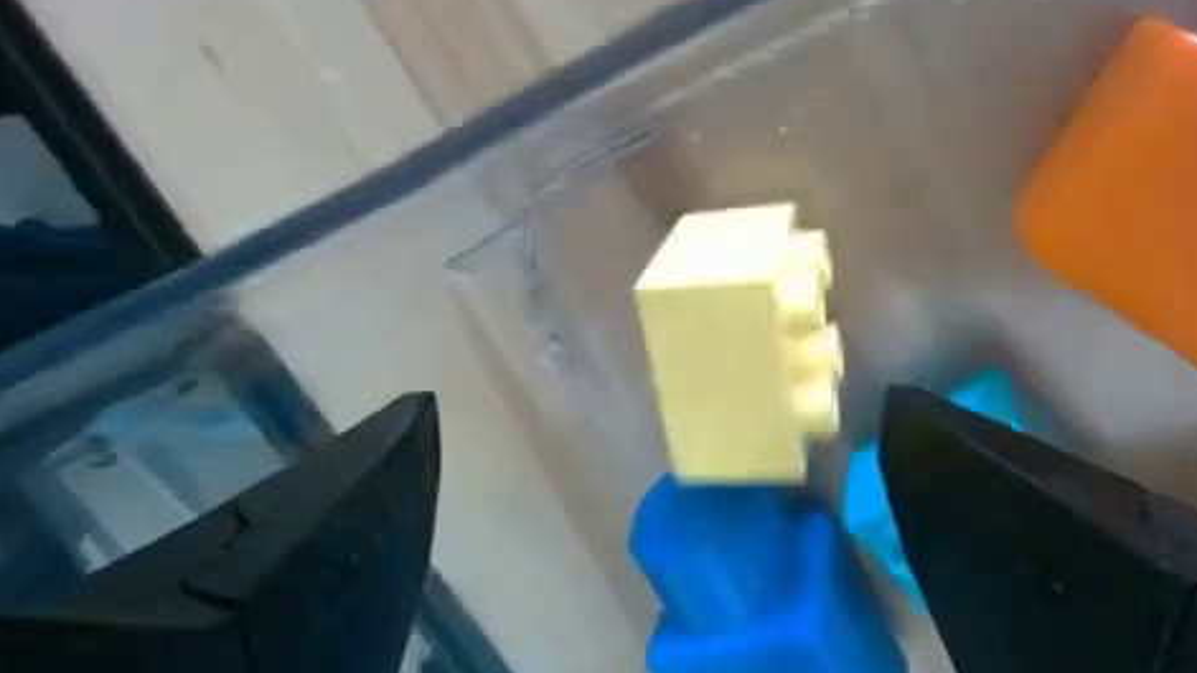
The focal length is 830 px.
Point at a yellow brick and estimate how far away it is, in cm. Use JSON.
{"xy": [743, 346], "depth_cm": 11.3}
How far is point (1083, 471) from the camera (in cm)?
8.0
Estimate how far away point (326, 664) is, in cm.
7.1
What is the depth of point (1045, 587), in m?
0.074
